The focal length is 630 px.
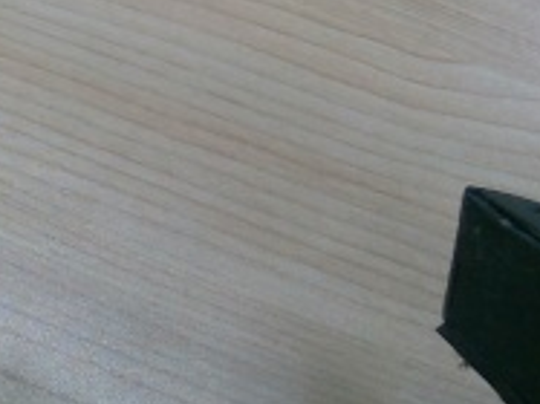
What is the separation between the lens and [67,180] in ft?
0.451

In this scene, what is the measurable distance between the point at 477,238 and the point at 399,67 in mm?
94

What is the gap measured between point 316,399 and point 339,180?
0.168 feet

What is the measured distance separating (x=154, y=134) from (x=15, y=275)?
0.047 metres

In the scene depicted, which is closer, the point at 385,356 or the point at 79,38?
the point at 385,356

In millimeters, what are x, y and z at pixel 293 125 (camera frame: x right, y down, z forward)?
(5, -19, 157)

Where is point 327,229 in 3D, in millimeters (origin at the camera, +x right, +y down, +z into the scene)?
(12, 6, 144)

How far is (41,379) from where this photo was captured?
0.114m

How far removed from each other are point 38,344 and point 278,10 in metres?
0.112

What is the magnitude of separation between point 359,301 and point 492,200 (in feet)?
0.178

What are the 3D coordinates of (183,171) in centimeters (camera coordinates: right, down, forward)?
(-2.0, -0.7, 14.4)

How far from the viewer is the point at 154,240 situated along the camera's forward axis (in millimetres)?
134

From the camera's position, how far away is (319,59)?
6.72 inches

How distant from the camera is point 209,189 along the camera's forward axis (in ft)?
0.471

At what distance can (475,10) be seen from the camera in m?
0.191

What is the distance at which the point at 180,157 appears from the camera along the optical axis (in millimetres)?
146

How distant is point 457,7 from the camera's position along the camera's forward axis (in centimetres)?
19.1

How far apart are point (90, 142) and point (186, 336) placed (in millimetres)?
52

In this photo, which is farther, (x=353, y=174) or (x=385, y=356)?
(x=353, y=174)

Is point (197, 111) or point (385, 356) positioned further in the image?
point (197, 111)

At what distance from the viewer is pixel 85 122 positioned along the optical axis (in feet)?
0.480
